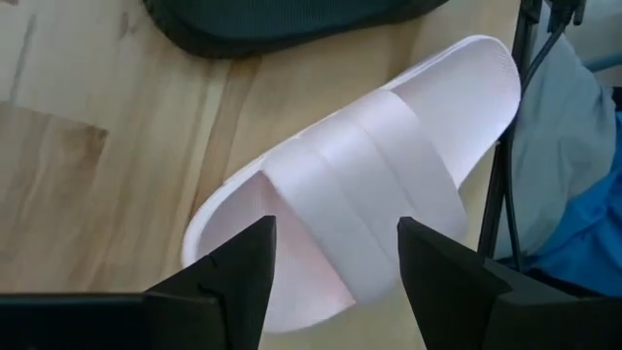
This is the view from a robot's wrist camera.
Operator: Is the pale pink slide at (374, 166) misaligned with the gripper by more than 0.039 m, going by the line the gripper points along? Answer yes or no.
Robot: No
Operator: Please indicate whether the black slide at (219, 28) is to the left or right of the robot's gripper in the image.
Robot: Left
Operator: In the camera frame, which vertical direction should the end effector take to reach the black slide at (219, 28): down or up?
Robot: Up
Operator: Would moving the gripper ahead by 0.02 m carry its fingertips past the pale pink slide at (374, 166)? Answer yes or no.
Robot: No
